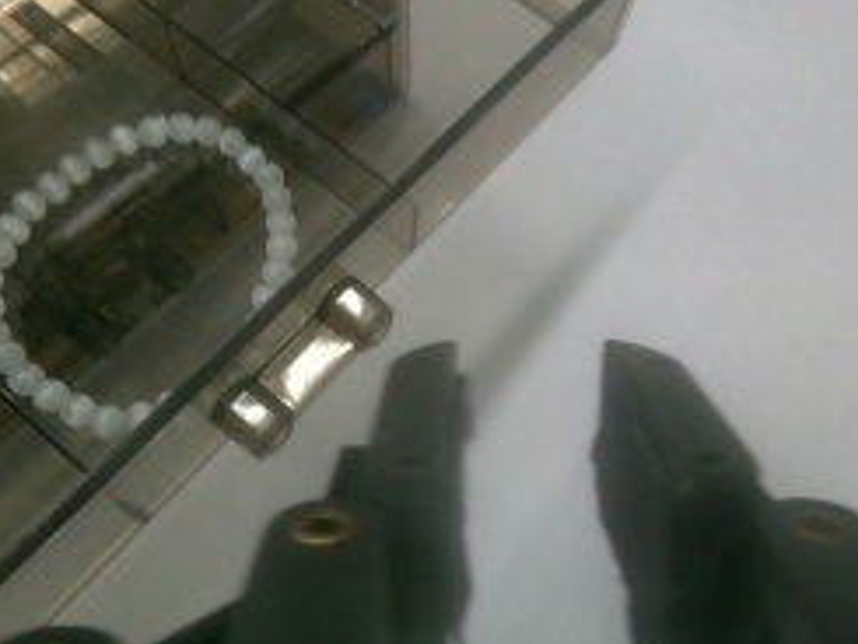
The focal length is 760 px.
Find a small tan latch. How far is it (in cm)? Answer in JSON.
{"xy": [260, 404], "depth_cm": 12.3}
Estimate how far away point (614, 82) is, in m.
0.270
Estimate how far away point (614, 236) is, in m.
0.244
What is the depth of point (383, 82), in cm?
24.4
